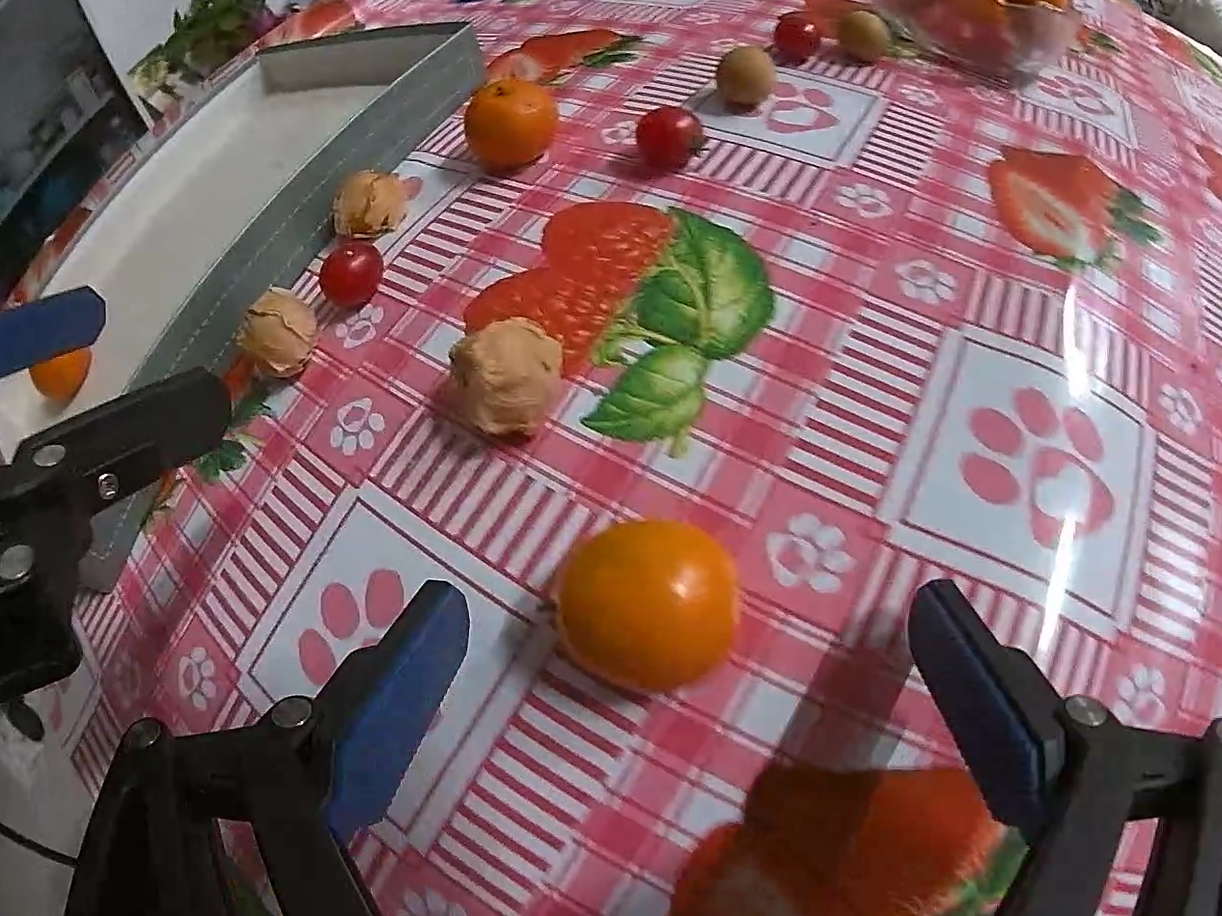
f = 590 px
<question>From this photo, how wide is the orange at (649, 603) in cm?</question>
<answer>3.6 cm</answer>
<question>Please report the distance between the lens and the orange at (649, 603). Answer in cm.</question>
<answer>10.0 cm</answer>
